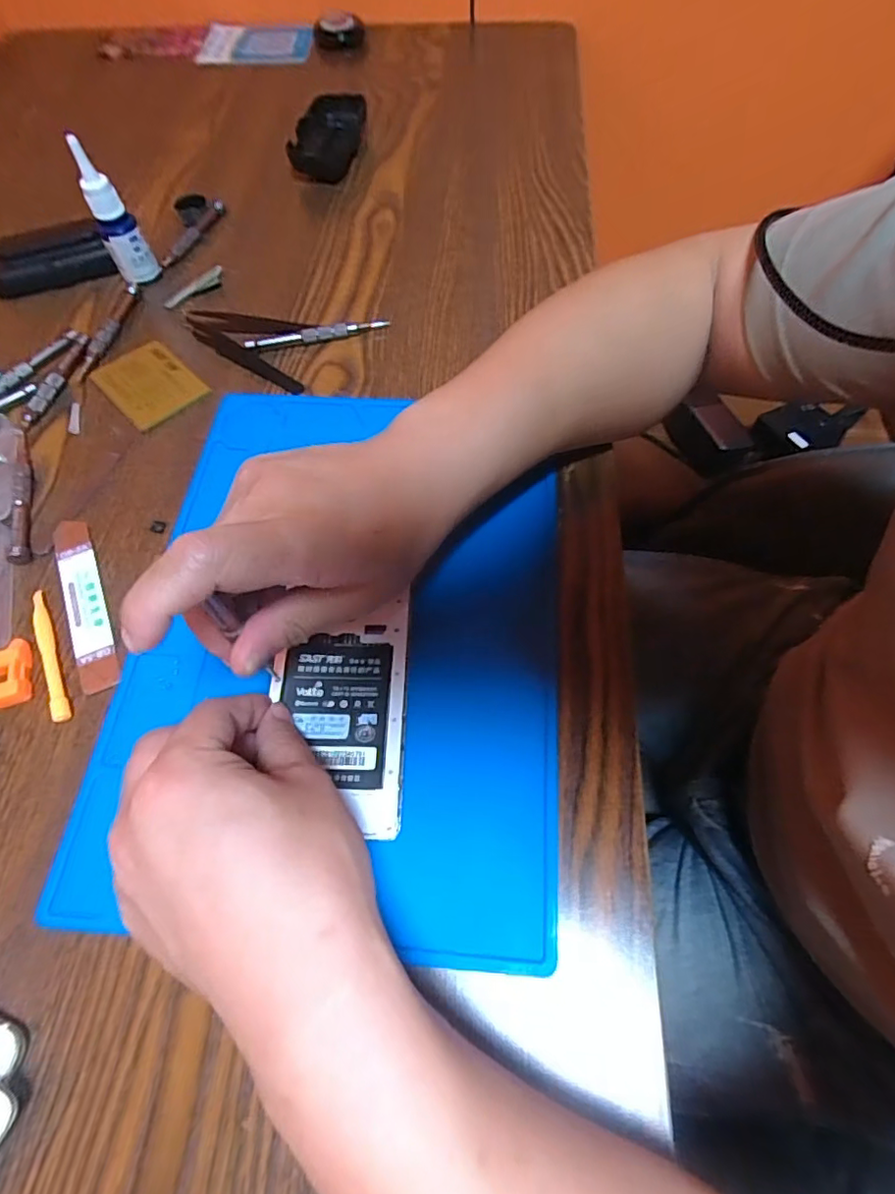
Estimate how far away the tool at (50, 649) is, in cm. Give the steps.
Opposite edges: (37, 591), (63, 723)
True size across the view ~ 7.4 cm
Apparent size = sqrt((63 - 37)**2 + (723 - 591)**2) = 135 px
Focal length ~ 560 px
Distance from the camera = focal length * true size / apparent size = 560 * 7.4 / 135 = 30.7 cm
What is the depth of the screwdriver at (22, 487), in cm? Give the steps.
Opposite edges: (23, 430), (20, 564)
True size across the view ~ 8.5 cm
Apparent size = sqrt((23 - 20)**2 + (564 - 430)**2) = 134 px
Distance from the camera = focal length * true size / apparent size = 560 * 8.5 / 134 = 35.5 cm
